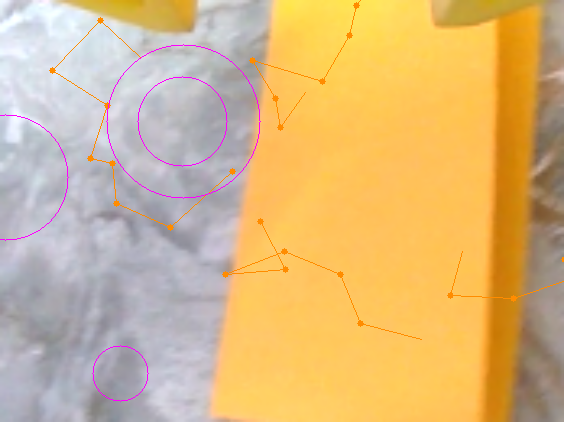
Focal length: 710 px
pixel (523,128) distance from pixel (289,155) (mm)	75
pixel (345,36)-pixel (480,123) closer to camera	pixel (480,123)
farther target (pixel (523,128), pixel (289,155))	pixel (289,155)
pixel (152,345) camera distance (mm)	242
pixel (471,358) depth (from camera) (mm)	144
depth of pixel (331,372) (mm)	172
